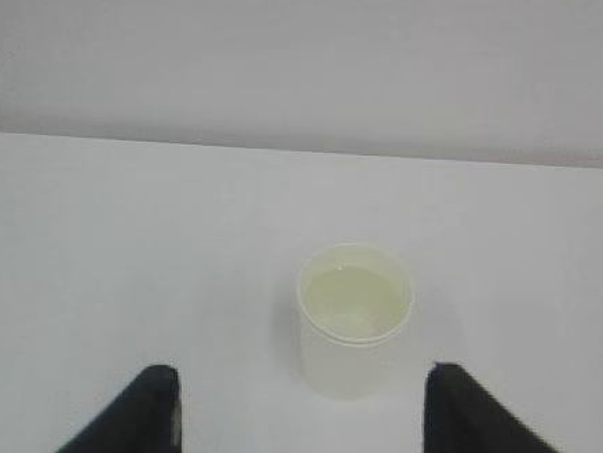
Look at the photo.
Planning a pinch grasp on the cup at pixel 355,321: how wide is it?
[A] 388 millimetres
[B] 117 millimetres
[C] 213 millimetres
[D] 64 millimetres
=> [D] 64 millimetres
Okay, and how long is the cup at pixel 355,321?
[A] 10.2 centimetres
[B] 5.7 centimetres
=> [A] 10.2 centimetres
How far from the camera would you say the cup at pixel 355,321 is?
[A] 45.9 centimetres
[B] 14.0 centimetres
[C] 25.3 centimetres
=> [A] 45.9 centimetres
